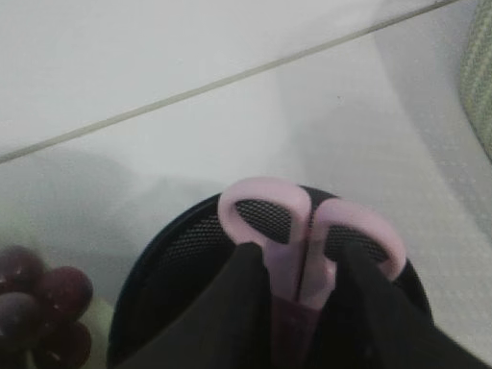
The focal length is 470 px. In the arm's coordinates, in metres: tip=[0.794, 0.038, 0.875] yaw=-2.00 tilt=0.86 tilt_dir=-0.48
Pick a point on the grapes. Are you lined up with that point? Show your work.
Grapes: pixel (33, 309)
Where the gripper would land if lowered vertically: (282, 331)
Offset right in the image ≈ -0.077 m
Offset up in the image ≈ -0.005 m, ignoring height (the point only appears above the landing spot because of the viewpoint)
Image right, in the arm's axes = (cos(yaw), sin(yaw)) = (cos(-2.00), sin(-2.00)) = (-0.416, -0.909)
Image up, in the arm's axes = (-sin(yaw), cos(yaw)) = (0.909, -0.416)
Move = offset right × image right + offset up × image up = -0.077 × (-0.416, -0.909) + (-0.005) × (0.909, -0.416) = (0.027, 0.072) m
Goal = tip + move = (0.794, 0.038) + (0.027, 0.072) = (0.821, 0.110) m
Distance to move = √(0.027² + 0.072²) = 0.077 m
Lined up (within 0.02 m)? 0.077 ≥ 0.02, so no
